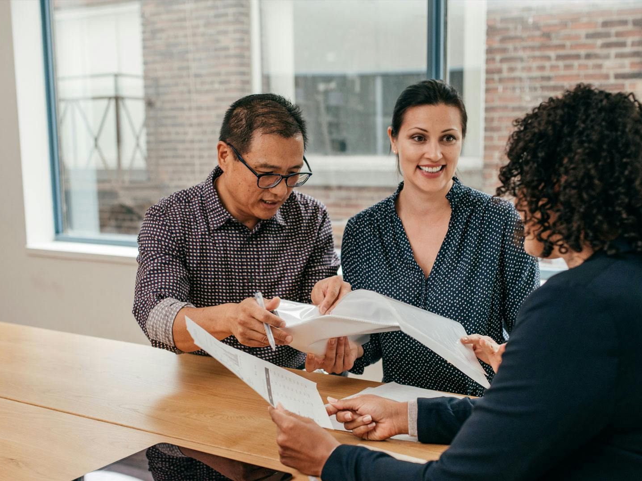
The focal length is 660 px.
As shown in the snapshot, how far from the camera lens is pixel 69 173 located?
4138 mm

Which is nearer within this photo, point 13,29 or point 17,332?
point 17,332

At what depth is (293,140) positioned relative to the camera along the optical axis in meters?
1.79

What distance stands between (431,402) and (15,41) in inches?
136

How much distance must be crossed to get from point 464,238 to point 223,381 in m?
0.78

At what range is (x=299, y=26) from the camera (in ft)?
11.4

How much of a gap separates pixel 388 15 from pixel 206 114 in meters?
1.21

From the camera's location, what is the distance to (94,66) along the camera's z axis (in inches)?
158

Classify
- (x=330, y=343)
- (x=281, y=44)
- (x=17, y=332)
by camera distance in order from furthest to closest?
(x=281, y=44) → (x=17, y=332) → (x=330, y=343)

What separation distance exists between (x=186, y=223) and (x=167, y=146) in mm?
2123

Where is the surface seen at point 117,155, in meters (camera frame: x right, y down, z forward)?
(-1.26, -0.52, 4.05)

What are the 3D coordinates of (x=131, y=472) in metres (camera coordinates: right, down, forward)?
(-0.34, 0.41, 1.17)

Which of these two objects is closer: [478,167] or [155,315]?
[155,315]

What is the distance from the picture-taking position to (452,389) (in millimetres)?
1857

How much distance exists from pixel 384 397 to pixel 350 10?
7.83 feet

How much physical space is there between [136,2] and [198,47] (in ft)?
1.61

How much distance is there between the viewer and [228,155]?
184cm

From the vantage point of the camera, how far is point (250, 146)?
70.0 inches

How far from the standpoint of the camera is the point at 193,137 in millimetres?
3834

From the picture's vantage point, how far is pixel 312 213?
206 centimetres

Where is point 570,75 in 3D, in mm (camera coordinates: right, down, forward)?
(1078, -712, 2841)

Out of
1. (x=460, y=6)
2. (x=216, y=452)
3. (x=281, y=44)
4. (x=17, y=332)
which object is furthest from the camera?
(x=281, y=44)
